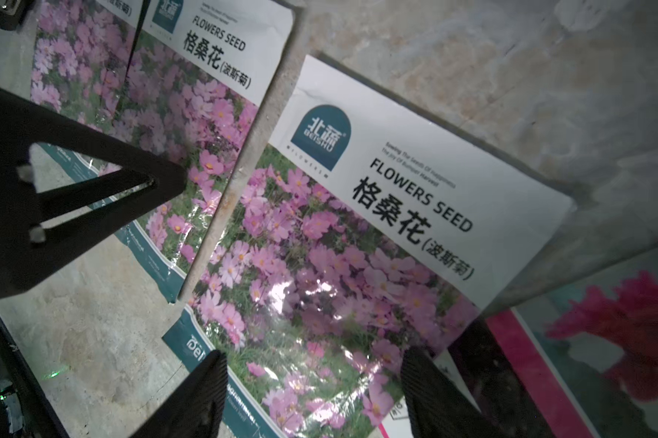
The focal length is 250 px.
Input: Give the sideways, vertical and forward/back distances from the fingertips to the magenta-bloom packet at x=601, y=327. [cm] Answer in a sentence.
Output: Measured from the fingertips in the gripper frame, the magenta-bloom packet at x=601, y=327 lies 9.2 cm right, 2.5 cm up and 0.6 cm back.
